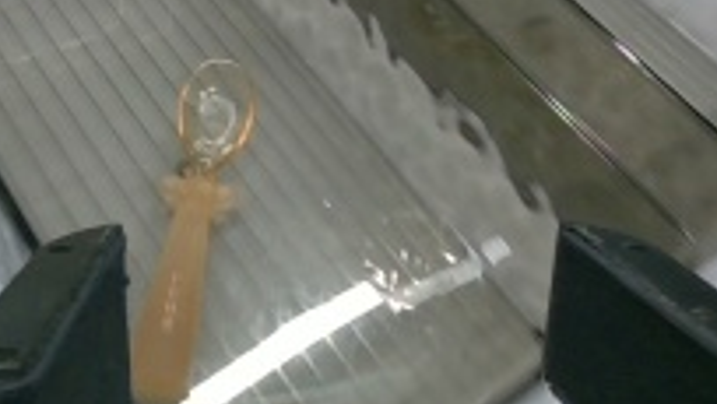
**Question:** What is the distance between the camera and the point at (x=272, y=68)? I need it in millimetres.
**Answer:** 314 mm.

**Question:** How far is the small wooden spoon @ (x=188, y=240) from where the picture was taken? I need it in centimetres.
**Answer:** Roughly 24.5 cm.

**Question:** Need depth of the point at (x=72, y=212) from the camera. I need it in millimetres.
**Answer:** Looks like 252 mm.

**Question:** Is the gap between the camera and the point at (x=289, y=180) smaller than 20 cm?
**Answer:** No

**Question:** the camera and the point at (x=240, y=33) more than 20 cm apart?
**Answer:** Yes

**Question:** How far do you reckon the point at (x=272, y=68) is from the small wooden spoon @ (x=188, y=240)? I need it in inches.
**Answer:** About 3.9 in, straight-line.

